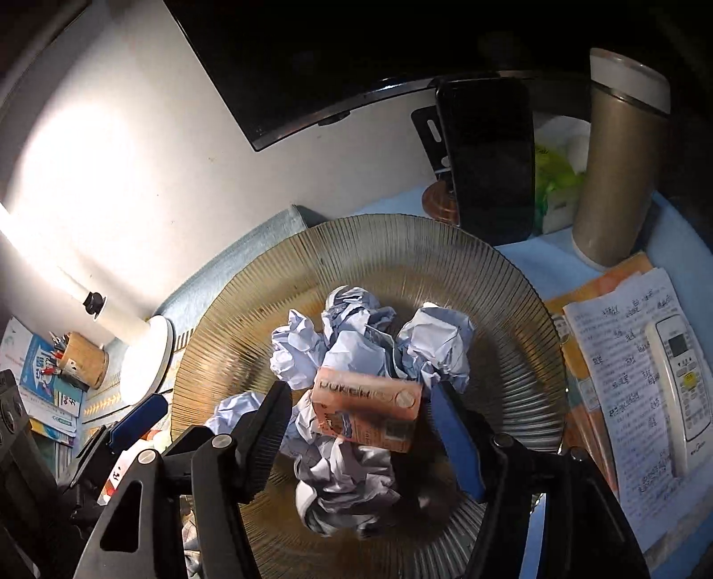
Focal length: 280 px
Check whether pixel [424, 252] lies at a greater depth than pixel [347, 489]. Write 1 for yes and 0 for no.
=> 1
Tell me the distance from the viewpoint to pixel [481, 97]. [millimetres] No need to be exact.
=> 139 millimetres
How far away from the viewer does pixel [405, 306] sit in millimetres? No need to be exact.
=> 232 millimetres
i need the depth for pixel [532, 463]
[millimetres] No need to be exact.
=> 60 millimetres
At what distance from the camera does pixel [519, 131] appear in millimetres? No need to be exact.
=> 154 millimetres
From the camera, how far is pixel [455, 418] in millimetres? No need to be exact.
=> 88 millimetres
